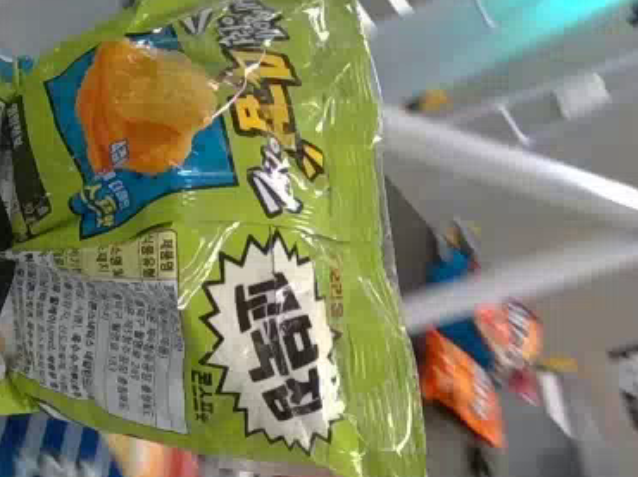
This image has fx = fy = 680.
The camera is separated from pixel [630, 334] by 2.11 meters.
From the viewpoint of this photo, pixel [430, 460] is 1.20 meters away.
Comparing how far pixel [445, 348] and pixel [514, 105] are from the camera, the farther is pixel [514, 105].
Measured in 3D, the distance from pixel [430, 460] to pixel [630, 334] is 1.17 meters.
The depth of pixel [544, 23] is 2.07 meters.
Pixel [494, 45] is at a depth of 2.16 meters.
